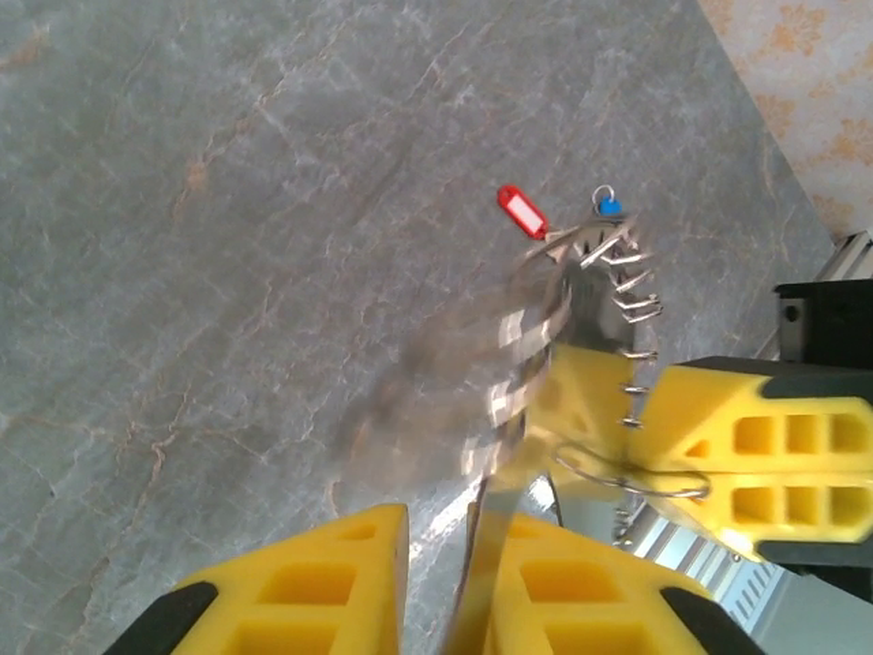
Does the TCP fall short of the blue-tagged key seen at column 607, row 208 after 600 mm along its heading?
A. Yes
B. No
B
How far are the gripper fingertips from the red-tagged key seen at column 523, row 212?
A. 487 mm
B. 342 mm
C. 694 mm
B
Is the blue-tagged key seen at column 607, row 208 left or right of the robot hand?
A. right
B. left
A
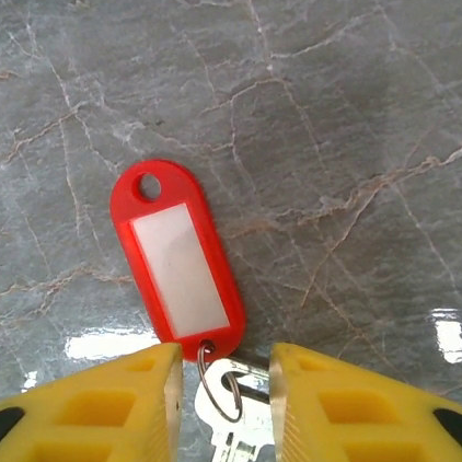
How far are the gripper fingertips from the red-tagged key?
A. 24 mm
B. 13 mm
A
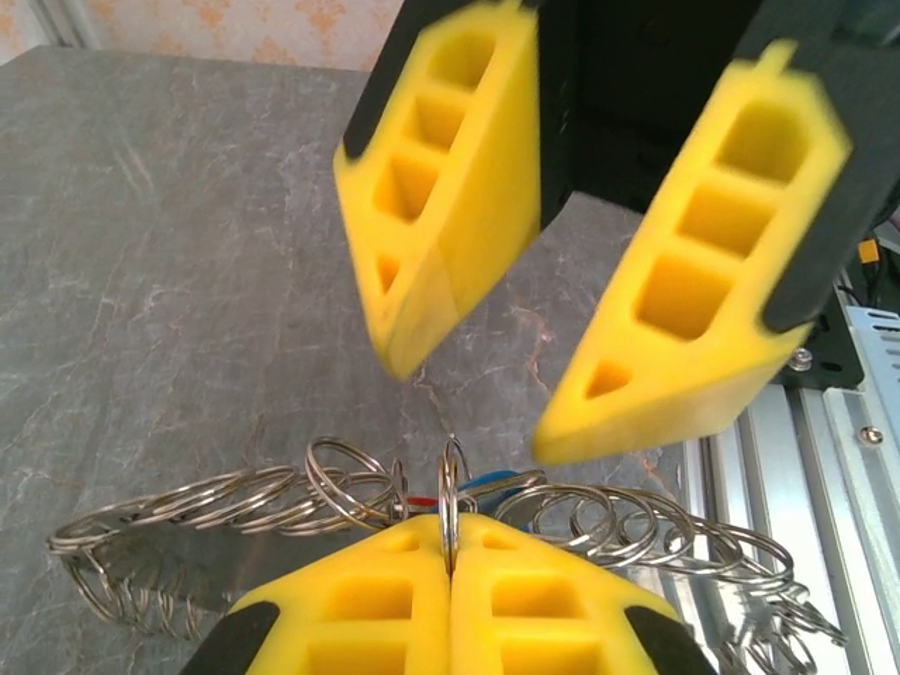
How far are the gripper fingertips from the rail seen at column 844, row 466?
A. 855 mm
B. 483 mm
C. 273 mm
C
